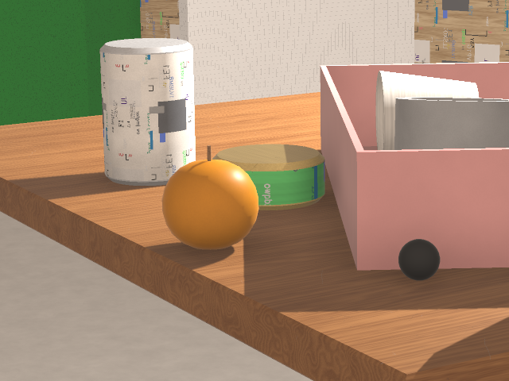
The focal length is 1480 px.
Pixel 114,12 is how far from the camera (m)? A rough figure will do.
5.8 m
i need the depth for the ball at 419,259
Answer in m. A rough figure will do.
0.9 m
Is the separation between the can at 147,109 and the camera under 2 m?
yes
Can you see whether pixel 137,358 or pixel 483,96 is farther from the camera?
pixel 137,358
